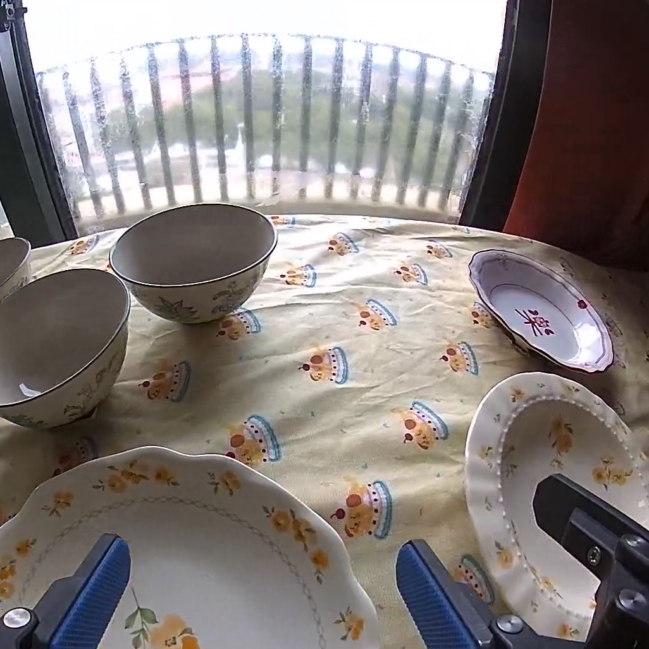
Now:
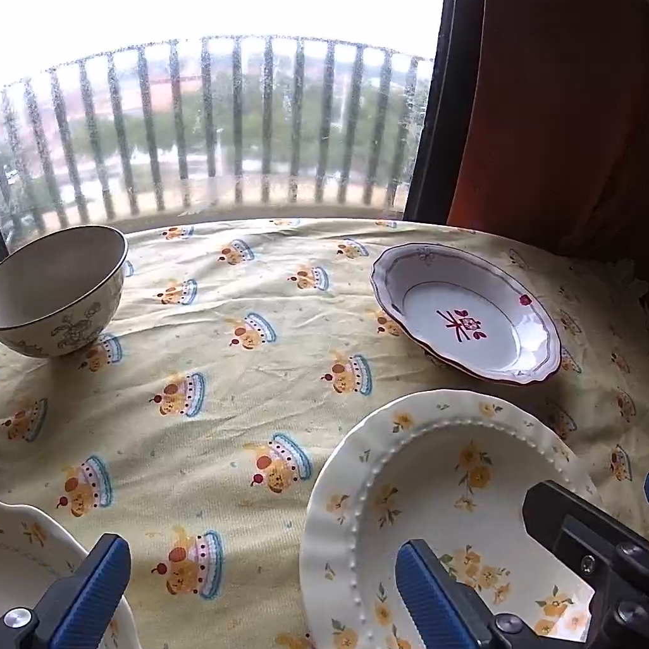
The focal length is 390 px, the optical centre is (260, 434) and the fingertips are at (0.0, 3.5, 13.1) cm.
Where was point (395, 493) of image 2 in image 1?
[513, 451]
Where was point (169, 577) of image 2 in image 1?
[347, 521]
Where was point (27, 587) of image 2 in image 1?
[203, 540]
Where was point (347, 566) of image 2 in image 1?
[498, 501]
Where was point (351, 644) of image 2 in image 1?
[509, 561]
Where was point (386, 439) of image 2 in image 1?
[509, 407]
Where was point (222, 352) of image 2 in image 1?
[354, 330]
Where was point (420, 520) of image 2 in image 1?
[529, 474]
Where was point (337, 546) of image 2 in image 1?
[490, 485]
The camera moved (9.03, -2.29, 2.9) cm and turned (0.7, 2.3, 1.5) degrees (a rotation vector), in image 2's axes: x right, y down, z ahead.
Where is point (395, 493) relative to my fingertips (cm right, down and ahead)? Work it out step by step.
Same point in image 1: (513, 451)
Lens distortion: too large to triangulate
Estimated depth ≈ 20.2 cm
Right of the camera ≈ 7.4 cm
Down from the camera ≈ 3.2 cm
From the fingertips = (right, down, depth) - fingertips = (7.4, 3.2, 20.2) - (0.0, 3.5, 13.1) = (7.4, -0.3, 7.1) cm
Between the fingers? no
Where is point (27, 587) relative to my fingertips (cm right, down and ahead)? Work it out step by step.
Same point in image 1: (203, 540)
Lens distortion: too large to triangulate
Estimated depth ≈ 17.4 cm
Right of the camera ≈ -12.8 cm
Down from the camera ≈ 8.4 cm
From the fingertips = (right, down, depth) - fingertips = (-12.8, 8.4, 17.4) - (0.0, 3.5, 13.1) = (-12.8, 4.9, 4.3) cm
Between the fingers? no
